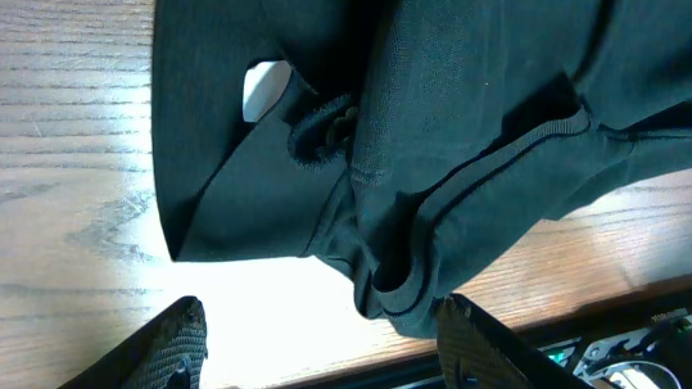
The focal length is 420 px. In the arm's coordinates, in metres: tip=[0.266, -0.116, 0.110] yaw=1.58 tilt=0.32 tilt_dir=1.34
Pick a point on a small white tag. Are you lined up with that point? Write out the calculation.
Small white tag: pixel (266, 76)
Going straight down, the gripper lands at: (244, 116)
Offset right in the image ≈ 0.011 m
Offset up in the image ≈ 0.018 m
Image right, in the arm's axes = (cos(yaw), sin(yaw)) = (cos(1.58), sin(1.58)) = (-0.009, 1.000)
Image up, in the arm's axes = (-sin(yaw), cos(yaw)) = (-1.000, -0.009)
Move = offset right × image right + offset up × image up = 0.011 × (-0.009, 1.000) + 0.018 × (-1.000, -0.009) = (-0.018, 0.011) m
Target = tip + move = (0.266, -0.116) + (-0.018, 0.011) = (0.248, -0.105) m
Length of the move = √((-0.018)² + 0.011²) = 0.021 m
Lined up (within 0.02 m)? 0.021 ≥ 0.02, so no
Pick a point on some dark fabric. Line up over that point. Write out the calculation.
Dark fabric: pixel (509, 85)
Going straight down, the gripper lands at: (244, 116)
Offset right in the image ≈ 0.142 m
Offset up in the image ≈ 0.003 m
Image right, in the arm's axes = (cos(yaw), sin(yaw)) = (cos(1.58), sin(1.58)) = (-0.009, 1.000)
Image up, in the arm's axes = (-sin(yaw), cos(yaw)) = (-1.000, -0.009)
Move = offset right × image right + offset up × image up = 0.142 × (-0.009, 1.000) + 0.003 × (-1.000, -0.009) = (-0.004, 0.142) m
Target = tip + move = (0.266, -0.116) + (-0.004, 0.142) = (0.262, 0.026) m
Length of the move = √((-0.004)² + 0.142²) = 0.142 m
Already lined up (within 0.02 m)? 0.142 ≥ 0.02, so no
